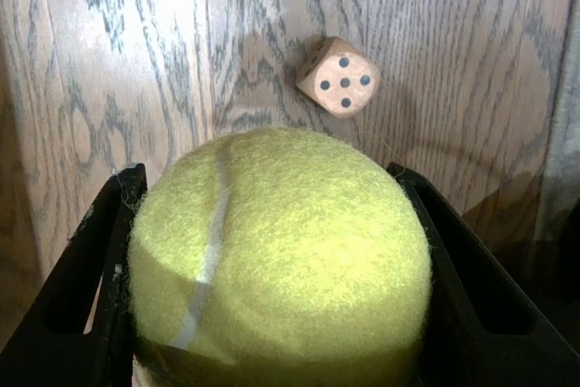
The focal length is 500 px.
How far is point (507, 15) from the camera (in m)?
0.398
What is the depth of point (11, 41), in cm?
40.6
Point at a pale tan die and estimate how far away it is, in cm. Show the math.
Pixel: (337, 76)
Opposite edges: (312, 57), (369, 101)
Size in the image = √((369 - 312)² + (101 - 57)²) = 72 px
Actual size ≈ 5.5 cm
Distance = focal length × actual size / size in the image = 500 × 5.5 / 72 = 38.2 cm
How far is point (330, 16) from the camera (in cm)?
39.9
